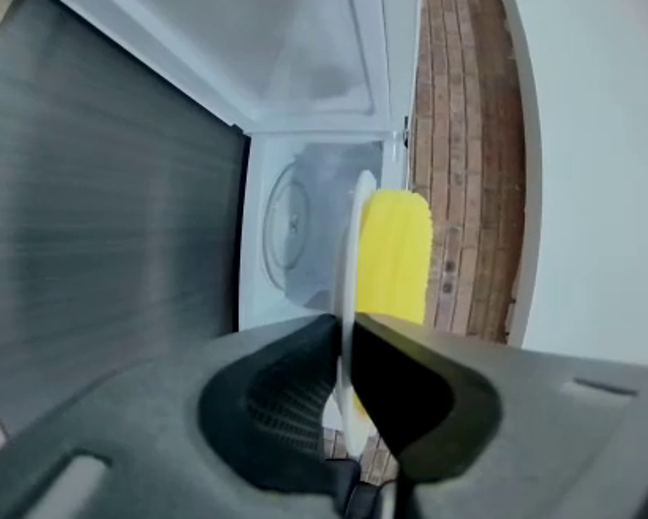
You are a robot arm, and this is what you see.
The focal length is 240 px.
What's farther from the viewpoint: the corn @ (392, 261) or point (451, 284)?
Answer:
point (451, 284)
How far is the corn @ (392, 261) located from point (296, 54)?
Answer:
around 17.7 centimeters
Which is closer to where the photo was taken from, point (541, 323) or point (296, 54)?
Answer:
point (296, 54)
